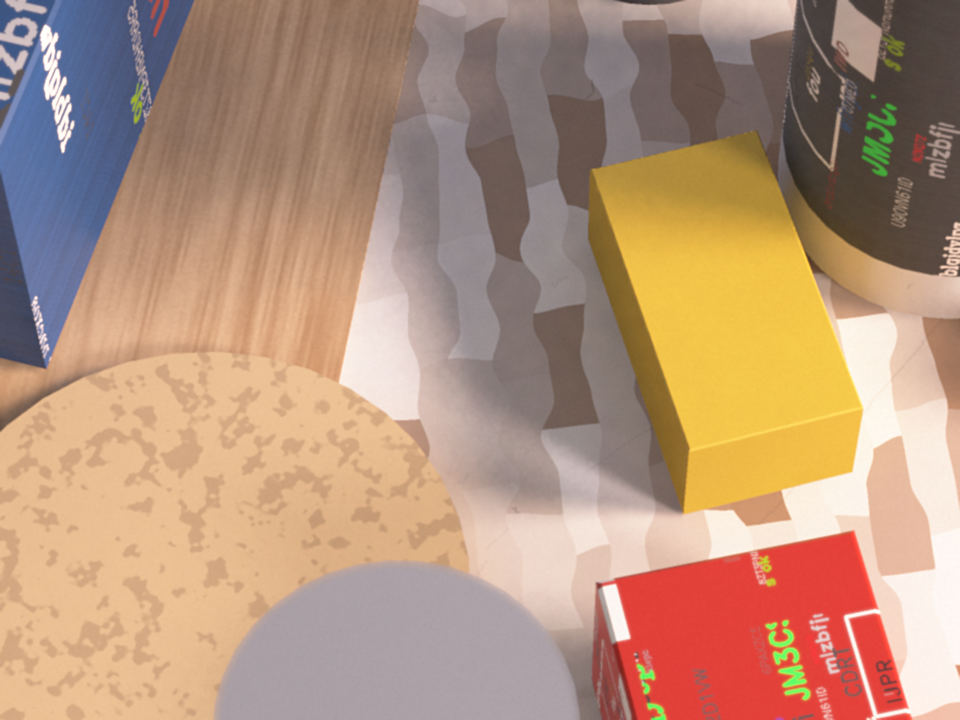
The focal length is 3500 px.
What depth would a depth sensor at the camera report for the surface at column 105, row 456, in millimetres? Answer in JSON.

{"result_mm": 638}

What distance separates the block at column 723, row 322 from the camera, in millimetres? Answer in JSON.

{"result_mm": 628}

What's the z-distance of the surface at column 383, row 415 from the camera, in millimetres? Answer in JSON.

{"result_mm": 642}

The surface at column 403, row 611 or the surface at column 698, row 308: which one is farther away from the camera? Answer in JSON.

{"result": "surface at column 698, row 308"}

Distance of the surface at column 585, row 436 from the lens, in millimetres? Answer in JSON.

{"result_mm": 645}

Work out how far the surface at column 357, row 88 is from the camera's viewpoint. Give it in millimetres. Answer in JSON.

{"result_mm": 684}

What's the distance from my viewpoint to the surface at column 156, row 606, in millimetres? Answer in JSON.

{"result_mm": 622}

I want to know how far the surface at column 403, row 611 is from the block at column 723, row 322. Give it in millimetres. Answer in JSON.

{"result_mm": 341}

